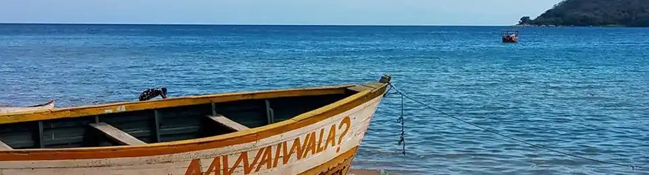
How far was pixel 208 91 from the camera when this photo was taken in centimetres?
3363

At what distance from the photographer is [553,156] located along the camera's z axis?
16058 mm

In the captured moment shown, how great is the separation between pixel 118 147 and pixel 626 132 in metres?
14.1

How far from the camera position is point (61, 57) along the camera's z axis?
198 ft

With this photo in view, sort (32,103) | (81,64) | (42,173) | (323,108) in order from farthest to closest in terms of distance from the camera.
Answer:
(81,64) → (32,103) → (323,108) → (42,173)

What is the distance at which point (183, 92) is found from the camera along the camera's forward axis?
33883mm

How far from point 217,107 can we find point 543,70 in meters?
37.0

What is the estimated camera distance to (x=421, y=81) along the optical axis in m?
39.1

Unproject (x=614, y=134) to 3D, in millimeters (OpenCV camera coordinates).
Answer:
(6505, 1060, 19133)

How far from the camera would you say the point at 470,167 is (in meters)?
15.0

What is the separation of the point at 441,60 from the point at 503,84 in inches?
992

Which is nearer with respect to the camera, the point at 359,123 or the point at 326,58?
the point at 359,123

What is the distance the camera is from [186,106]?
37.4 ft

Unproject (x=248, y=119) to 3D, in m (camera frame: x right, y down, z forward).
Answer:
(-1.01, 0.43, 11.84)

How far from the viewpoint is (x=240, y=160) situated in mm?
9415

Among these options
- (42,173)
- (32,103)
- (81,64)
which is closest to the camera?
(42,173)

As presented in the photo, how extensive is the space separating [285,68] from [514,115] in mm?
28636

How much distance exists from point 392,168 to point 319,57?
169 ft

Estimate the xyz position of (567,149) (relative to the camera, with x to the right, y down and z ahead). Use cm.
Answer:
(478, 123, 1683)

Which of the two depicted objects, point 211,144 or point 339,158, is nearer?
point 211,144

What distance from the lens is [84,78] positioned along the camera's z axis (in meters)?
39.9

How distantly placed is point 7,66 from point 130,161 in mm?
43429

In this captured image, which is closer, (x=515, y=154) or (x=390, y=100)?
(x=515, y=154)
